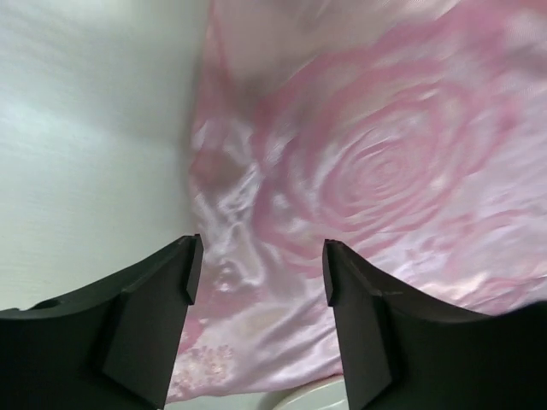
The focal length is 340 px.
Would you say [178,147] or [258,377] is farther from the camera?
[258,377]

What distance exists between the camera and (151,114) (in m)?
0.151

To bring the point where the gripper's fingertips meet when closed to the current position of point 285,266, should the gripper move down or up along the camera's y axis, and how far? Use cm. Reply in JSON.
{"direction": "down", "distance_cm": 2.4}

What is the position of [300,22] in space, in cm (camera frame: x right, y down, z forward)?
(1.1, -7.7, 13.9)

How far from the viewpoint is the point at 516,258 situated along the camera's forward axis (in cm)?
30.0

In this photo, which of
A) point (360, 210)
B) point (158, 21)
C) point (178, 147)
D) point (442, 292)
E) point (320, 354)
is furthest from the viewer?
point (320, 354)

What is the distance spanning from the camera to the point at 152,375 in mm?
102

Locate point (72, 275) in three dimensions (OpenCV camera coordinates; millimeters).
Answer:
(-121, 41, 201)

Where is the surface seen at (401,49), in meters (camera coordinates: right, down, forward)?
(0.059, -0.073, 0.153)

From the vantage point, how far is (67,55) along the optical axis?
12.9cm

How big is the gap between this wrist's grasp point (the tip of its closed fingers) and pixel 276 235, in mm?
60

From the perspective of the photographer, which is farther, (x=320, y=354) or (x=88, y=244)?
(x=320, y=354)

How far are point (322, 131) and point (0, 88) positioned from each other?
137mm

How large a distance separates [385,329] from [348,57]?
0.397 ft

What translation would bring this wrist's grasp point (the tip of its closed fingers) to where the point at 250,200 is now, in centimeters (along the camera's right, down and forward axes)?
(-0.6, -2.1, 3.6)

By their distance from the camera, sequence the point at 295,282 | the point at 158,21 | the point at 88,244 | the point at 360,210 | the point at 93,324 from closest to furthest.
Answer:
the point at 93,324
the point at 158,21
the point at 88,244
the point at 360,210
the point at 295,282

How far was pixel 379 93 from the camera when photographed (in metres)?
0.163

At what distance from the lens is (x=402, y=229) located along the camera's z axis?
0.768ft

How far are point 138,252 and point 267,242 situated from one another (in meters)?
0.078

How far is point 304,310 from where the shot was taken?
0.871 ft

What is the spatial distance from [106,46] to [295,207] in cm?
12.0

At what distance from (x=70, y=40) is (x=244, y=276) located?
0.521 ft

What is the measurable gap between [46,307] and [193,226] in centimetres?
11.9

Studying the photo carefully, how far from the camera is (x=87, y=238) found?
0.611 feet

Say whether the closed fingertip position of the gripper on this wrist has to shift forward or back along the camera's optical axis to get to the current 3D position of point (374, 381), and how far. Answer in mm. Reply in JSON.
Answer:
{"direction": "back", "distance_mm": 68}

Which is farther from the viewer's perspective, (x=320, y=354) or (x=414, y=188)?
(x=320, y=354)

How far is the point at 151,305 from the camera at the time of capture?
0.328 ft
